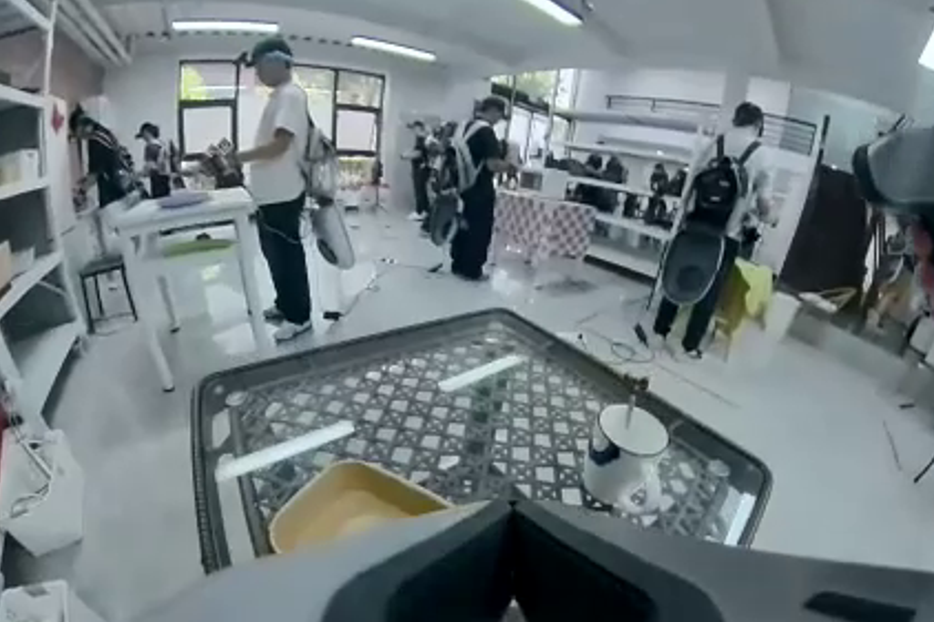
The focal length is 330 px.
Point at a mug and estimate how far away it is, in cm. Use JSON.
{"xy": [627, 446], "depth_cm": 30.2}
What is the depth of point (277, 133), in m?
1.197
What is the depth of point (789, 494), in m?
1.185
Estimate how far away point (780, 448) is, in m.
1.461
